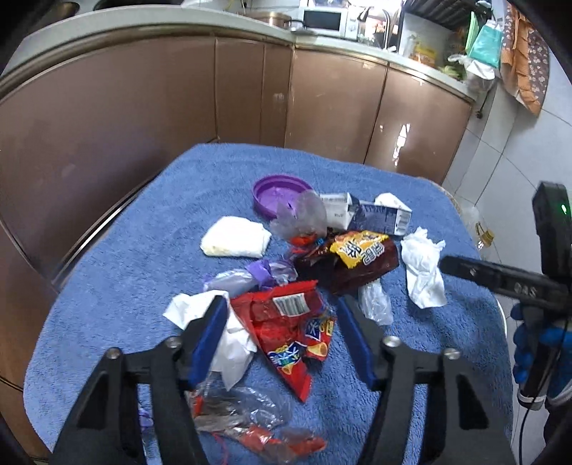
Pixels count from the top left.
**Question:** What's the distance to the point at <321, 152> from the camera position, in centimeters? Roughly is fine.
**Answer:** About 111 cm from the camera.

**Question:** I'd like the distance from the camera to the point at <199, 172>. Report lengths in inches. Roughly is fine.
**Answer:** Roughly 14 in.

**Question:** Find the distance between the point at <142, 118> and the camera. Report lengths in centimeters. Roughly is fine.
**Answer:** Roughly 31 cm from the viewpoint.

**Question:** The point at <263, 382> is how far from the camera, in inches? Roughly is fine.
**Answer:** Its depth is about 6 in.

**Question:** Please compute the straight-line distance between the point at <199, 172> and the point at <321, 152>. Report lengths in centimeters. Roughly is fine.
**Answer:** My estimate is 91 cm.

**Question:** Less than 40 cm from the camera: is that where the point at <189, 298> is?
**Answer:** Yes

